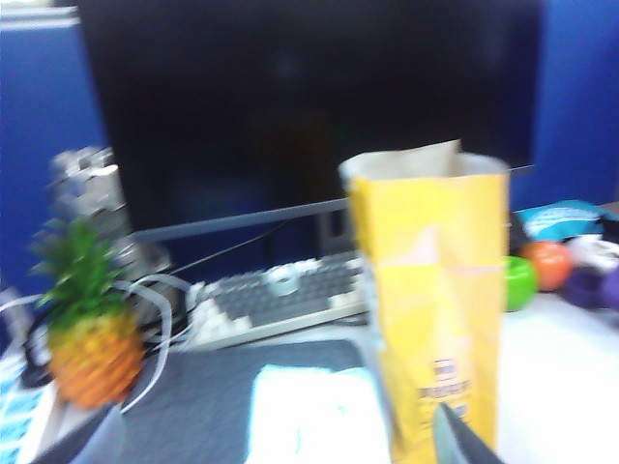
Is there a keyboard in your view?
Yes, there is.
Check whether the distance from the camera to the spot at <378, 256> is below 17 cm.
No.
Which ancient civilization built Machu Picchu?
Machu Picchu was built by the Inca.
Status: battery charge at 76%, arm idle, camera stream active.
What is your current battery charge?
My battery charge is 76%.
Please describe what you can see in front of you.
I see a cluttered white desk with a tall yellow paper bag, a pineapple-shaped object, a keyboard and a white item on a dark mat. A large dark screen stands behind them, and several colorful round objects sit off to the right. The image is bright and rather blurry.
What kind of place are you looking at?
It looks like a desk workspace with a dark screen at the back and blue panels behind it.
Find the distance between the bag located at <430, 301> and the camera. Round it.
35 cm.
